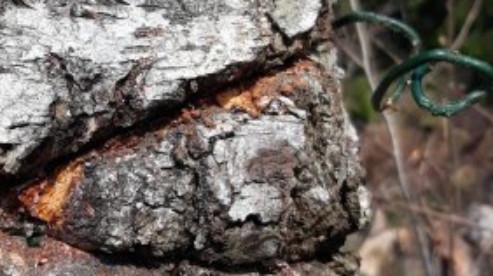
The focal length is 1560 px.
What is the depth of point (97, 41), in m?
0.443
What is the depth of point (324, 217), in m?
0.476
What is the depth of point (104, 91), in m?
0.444
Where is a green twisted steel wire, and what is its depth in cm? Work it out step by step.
Position in the image: (422, 69)
Edge pixels: (334, 23), (481, 100)
Size in pixels = sqrt((481 - 334)^2 + (100 - 23)^2) = 166 px
True size: about 6.0 cm
Depth = focal length * true size / size in pixels = 1560 * 6.0 / 166 = 56.4 cm
